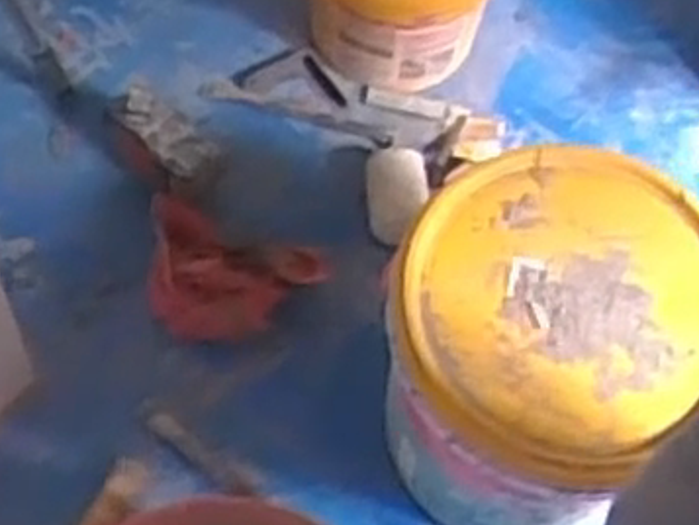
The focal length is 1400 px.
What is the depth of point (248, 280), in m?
1.480
